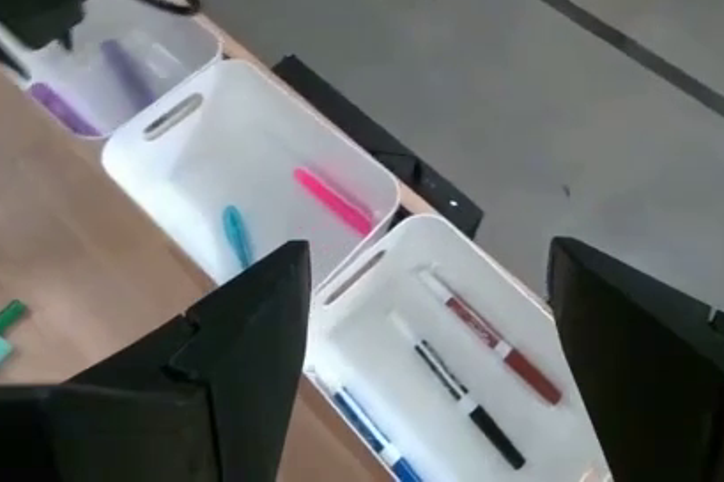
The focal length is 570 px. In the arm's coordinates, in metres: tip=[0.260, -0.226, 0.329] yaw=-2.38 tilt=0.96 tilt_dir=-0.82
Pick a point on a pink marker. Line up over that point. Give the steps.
Pink marker: at (333, 195)
Spot straight below the gripper: (388, 472)
Error right in the picture: about -0.047 m
Error up in the picture: about 0.206 m
Picture right, in the arm's axes = (cos(yaw), sin(yaw)) = (cos(-2.38), sin(-2.38)) = (-0.724, -0.690)
Picture up, in the arm's axes = (-sin(yaw), cos(yaw)) = (0.690, -0.724)
Move = error right * picture right + error up * picture up = -0.047 * (-0.724, -0.690) + 0.206 * (0.690, -0.724) = (0.176, -0.117) m
Target = tip + move = (0.260, -0.226) + (0.176, -0.117) = (0.436, -0.343) m
Length of the move = sqrt(0.176^2 + (-0.117)^2) = 0.211 m
Lined up before moving (within 0.02 m)? 0.211 >= 0.02, so no
